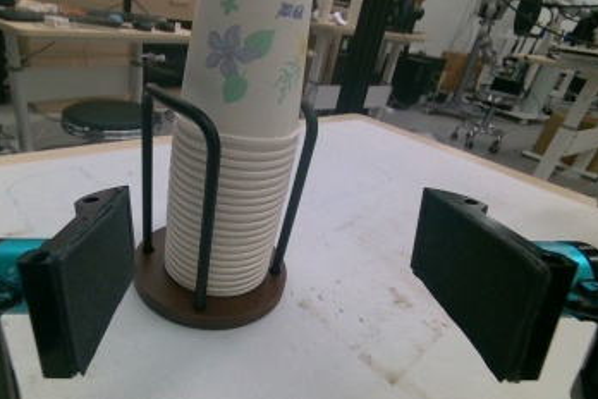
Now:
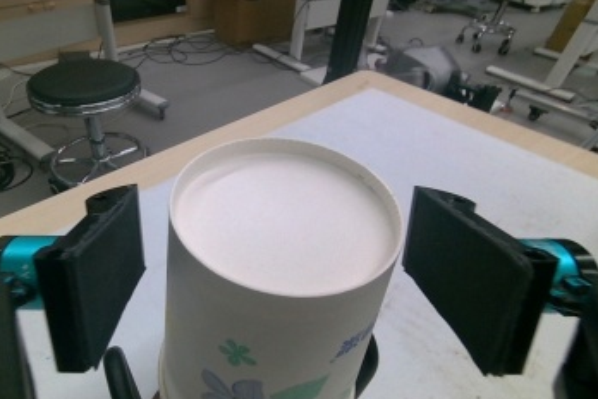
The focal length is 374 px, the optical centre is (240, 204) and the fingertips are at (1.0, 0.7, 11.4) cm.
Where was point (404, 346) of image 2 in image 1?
[360, 244]
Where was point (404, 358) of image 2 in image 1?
[358, 251]
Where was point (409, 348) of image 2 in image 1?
[364, 246]
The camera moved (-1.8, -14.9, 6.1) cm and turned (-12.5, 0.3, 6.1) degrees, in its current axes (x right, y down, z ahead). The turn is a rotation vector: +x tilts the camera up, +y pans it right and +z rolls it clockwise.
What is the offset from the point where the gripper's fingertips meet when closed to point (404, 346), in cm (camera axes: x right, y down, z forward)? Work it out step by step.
Match in image 1: (360, 244)
Lens distortion: small
Corrected for the turn = (360, 244) rotated by (12.5, -0.3, -6.1) degrees = (358, 149)
Shift in y = 149 - 346 = -197 px
Pixels from centre = 149 - 204 = -55 px
Depth = (focal length * move down - pixels from centre * move ahead) / shift = (374 * (-14.9) - (-55) * 6.1) / (-197) = (-5572.6 - (-335.5)) / (-197) = -5237.1 / (-197) = 26.6 cm
Right of the camera = (x - centre x) * depth / focal length = (404 - 240) * 26.6 / 374 = 11.7 cm
Down from the camera = (y - centre y) * depth / focal length = (346 - 204) * 26.6 / 374 = 10.1 cm
Offset = (right, down, depth) - fingertips = (11.7, 10.1, 26.6) - (1.0, 0.7, 11.4) = (10.7, 9.4, 15.2) cm
Would the fingertips close on that exact spot? no
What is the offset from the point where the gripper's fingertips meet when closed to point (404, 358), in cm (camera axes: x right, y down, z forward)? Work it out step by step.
Match in image 1: (358, 251)
Lens distortion: small
Corrected for the turn = (358, 251) rotated by (12.5, -0.3, -6.1) degrees = (356, 156)
Shift in y = 156 - 358 = -202 px
Pixels from centre = 156 - 204 = -48 px
Depth = (focal length * move down - pixels from centre * move ahead) / shift = (374 * (-14.9) - (-48) * 6.1) / (-202) = (-5572.6 - (-292.8)) / (-202) = -5279.8 / (-202) = 26.1 cm
Right of the camera = (x - centre x) * depth / focal length = (404 - 240) * 26.1 / 374 = 11.4 cm
Down from the camera = (y - centre y) * depth / focal length = (358 - 204) * 26.1 / 374 = 10.7 cm
Offset = (right, down, depth) - fingertips = (11.4, 10.7, 26.1) - (1.0, 0.7, 11.4) = (10.4, 10.0, 14.7) cm
Would the fingertips close on that exact spot? no
